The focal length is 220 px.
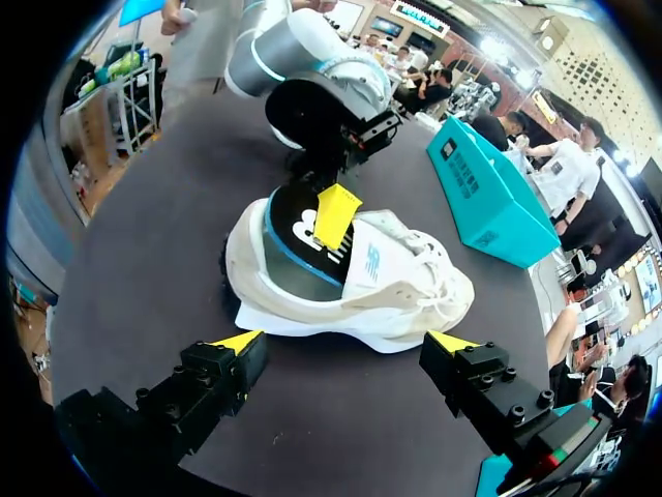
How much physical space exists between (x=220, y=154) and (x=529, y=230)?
0.598 metres

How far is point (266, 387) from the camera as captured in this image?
0.550 ft

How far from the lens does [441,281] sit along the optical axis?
199 mm

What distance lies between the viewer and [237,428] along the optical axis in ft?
0.442

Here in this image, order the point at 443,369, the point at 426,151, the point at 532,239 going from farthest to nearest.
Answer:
the point at 426,151 → the point at 532,239 → the point at 443,369

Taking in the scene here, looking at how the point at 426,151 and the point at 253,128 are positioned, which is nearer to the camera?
the point at 253,128

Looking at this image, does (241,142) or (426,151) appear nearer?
(241,142)

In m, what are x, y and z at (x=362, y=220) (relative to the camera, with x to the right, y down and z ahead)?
(0.013, -0.027, 0.171)

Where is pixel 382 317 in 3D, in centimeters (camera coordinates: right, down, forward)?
(2.9, 5.0, 16.7)

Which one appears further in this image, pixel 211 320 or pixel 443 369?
pixel 211 320

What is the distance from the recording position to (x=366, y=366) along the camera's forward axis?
0.212 meters

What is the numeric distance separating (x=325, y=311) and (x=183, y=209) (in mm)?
235

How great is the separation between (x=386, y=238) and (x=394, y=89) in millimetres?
2621

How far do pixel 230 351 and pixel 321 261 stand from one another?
8.0 cm

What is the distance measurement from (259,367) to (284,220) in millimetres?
86

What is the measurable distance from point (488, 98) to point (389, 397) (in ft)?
16.602

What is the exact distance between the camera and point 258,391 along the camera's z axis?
0.163 metres

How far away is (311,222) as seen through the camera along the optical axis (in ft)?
0.469

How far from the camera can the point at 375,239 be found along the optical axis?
0.163m

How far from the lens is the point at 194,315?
175mm

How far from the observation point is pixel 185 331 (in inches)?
6.40

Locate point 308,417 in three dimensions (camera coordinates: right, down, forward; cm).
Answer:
(-3.6, 15.7, 16.5)

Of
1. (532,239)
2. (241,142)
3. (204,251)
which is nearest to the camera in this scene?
(204,251)
